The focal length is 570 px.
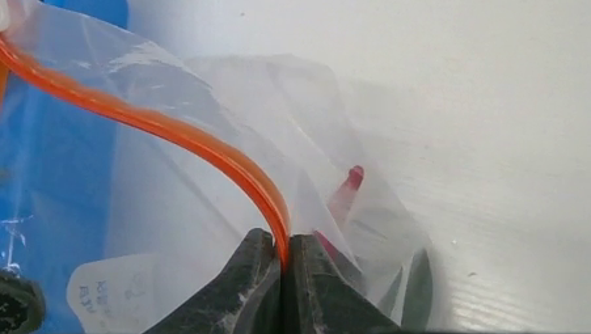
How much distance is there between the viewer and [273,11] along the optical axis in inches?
19.72

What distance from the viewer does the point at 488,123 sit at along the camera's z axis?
40.2 cm

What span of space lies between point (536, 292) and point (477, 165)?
9.3 centimetres

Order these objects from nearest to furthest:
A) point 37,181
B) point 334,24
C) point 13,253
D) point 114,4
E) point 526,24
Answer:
point 13,253, point 37,181, point 526,24, point 334,24, point 114,4

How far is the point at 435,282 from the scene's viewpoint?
0.373 meters

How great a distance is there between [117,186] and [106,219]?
0.028 meters

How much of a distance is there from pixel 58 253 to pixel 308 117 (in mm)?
210

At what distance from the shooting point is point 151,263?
1.432ft

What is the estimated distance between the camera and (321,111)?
0.446 m

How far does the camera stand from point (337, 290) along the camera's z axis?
0.101m

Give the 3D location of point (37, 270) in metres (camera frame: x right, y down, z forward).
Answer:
(-0.171, 0.069, 0.371)

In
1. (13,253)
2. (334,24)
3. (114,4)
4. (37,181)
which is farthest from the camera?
(114,4)

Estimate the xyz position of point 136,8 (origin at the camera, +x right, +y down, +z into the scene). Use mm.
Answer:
(-156, -156, 556)

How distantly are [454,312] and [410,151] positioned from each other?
0.387 feet

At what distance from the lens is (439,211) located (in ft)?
1.279

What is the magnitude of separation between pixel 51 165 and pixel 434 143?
0.886 ft

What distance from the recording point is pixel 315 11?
0.486m

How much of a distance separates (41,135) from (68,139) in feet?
0.106

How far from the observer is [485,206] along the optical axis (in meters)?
0.381

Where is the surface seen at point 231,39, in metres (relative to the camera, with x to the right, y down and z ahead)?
(-0.057, -0.113, 0.503)

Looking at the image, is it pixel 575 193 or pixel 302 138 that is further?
pixel 302 138

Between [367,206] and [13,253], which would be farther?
[367,206]

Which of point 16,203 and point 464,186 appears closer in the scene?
point 16,203
